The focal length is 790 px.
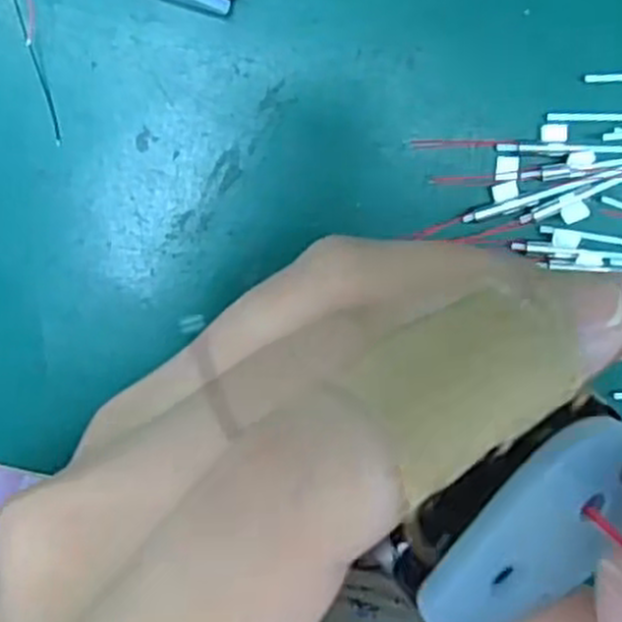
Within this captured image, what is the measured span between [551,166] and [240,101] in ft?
0.356

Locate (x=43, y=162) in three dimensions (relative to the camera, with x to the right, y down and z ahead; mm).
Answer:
(-87, -49, 254)

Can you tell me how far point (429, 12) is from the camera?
25.4cm

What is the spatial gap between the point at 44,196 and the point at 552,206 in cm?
17.0

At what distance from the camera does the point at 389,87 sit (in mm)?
258

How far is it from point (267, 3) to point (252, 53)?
0.017 metres

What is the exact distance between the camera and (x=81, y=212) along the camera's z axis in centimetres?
25.7

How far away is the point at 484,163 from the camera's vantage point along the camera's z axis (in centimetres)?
26.5

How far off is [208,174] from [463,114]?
0.291 feet

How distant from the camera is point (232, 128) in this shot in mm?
256

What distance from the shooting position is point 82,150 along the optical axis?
255 mm

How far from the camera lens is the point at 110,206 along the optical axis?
0.258m

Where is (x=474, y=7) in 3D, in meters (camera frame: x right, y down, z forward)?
(0.055, -0.103, 0.254)

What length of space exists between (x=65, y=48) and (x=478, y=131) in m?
0.140

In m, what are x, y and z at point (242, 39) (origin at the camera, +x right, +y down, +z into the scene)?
(-0.023, -0.090, 0.251)

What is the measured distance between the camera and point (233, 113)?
25.5cm

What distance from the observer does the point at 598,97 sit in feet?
0.858
